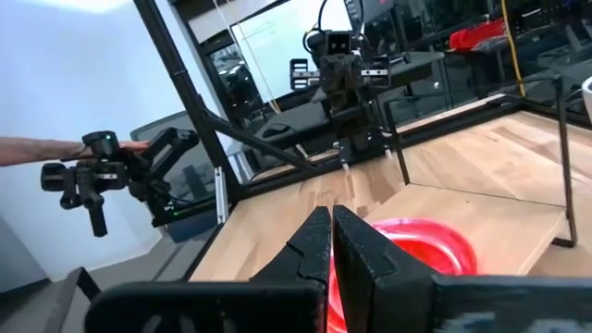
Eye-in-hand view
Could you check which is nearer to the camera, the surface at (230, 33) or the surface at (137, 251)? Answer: The surface at (137, 251) is nearer.
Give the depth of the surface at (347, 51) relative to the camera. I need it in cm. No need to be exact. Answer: About 57 cm.
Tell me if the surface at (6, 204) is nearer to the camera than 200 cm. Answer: No.
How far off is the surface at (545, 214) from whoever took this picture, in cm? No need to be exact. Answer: About 30 cm.
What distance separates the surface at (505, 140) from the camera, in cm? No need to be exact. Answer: Around 58 cm.
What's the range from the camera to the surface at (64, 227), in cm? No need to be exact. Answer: Maybe 252 cm.
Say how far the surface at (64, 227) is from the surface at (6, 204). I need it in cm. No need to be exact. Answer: Best guess: 44 cm.
